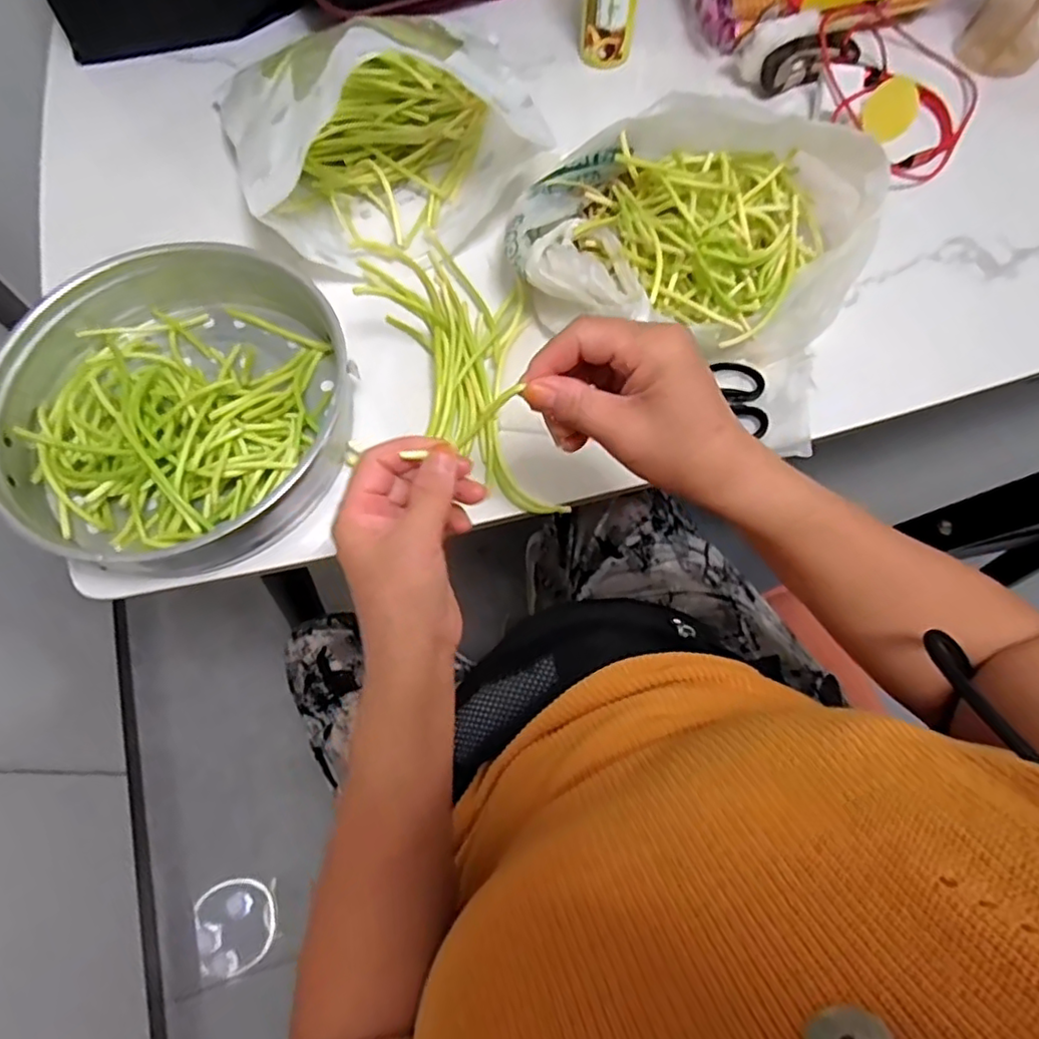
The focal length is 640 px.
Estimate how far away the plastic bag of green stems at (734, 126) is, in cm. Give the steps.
Opposite edges: (505, 230), (878, 227)
True span ~ 29.0 cm
Span in the image = sqrt((878 - 505)**2 + (230 - 227)**2) = 373 px
Depth = focal length * true span / span in the image = 640 * 29.0 / 373 = 49.8 cm
